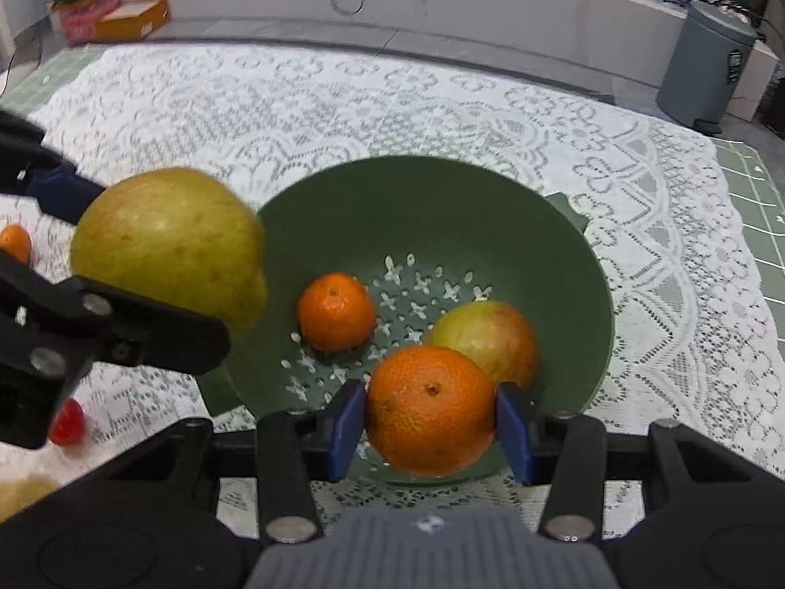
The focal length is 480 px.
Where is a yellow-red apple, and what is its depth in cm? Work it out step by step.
Pixel: (489, 337)
Edge pixels: (448, 312), (541, 368)
Span in the image = sqrt((541 - 448)^2 + (368 - 312)^2) = 109 px
Real span ≈ 5.8 cm
Depth = focal length * real span / span in the image = 480 * 5.8 / 109 = 25.5 cm
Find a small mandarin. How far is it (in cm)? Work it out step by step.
Pixel: (336, 312)
Edge pixels: (317, 278), (352, 349)
Span in the image = sqrt((352 - 317)^2 + (349 - 278)^2) = 79 px
Real span ≈ 4.7 cm
Depth = focal length * real span / span in the image = 480 * 4.7 / 79 = 28.6 cm
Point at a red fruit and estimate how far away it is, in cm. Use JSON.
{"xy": [67, 422], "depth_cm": 21.5}
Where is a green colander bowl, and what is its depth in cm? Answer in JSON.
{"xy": [572, 258], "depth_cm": 26.2}
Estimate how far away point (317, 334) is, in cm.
26.8
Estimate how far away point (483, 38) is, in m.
1.58
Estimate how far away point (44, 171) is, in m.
0.12
